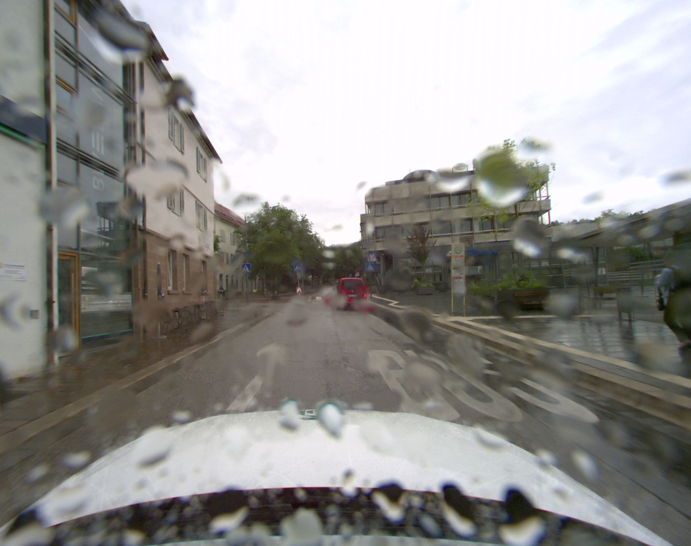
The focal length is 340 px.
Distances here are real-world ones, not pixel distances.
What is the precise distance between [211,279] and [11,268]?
1199 cm

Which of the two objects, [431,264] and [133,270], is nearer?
[133,270]

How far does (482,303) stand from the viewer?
16.3 m

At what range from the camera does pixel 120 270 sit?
9.14m

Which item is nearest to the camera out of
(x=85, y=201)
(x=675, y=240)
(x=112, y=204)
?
(x=85, y=201)

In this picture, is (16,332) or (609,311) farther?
(609,311)

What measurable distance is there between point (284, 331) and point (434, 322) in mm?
5419

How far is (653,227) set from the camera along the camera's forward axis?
10.9 metres

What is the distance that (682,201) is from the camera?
29.2ft

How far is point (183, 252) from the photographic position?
12.8 metres

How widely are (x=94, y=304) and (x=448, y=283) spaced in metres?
33.1

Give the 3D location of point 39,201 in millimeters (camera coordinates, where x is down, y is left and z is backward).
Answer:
(-1273, 5549, -5580)

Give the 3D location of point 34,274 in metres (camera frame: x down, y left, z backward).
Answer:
(0.02, 5.46, -5.36)

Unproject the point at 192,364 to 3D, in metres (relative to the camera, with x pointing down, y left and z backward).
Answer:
(1.71, 2.89, -6.04)

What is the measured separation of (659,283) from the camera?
6543 mm

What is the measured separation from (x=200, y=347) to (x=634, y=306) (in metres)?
12.4

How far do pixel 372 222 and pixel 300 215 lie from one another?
1333 cm

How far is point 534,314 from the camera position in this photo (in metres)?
14.9

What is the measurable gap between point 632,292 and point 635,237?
2.98 metres

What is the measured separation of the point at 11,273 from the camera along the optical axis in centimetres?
497

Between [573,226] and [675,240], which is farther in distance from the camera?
[573,226]

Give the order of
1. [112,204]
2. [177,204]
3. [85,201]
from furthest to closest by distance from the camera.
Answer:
1. [177,204]
2. [112,204]
3. [85,201]

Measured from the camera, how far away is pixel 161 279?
954 cm
